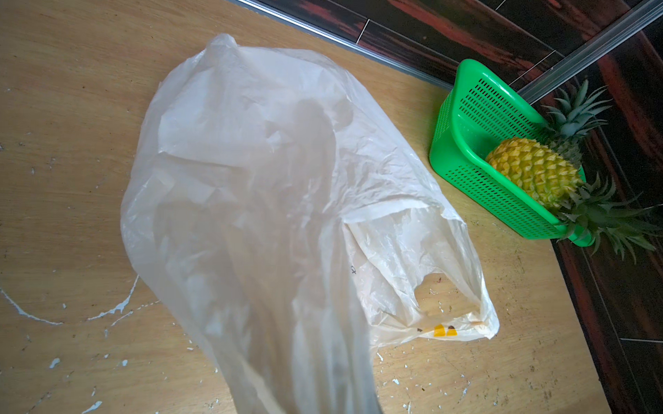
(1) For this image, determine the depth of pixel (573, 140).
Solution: 45 cm
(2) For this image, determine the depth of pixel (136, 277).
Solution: 23 cm
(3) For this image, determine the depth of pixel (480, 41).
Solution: 51 cm
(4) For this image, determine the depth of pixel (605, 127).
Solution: 50 cm
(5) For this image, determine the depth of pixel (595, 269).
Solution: 49 cm
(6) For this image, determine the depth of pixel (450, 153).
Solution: 39 cm
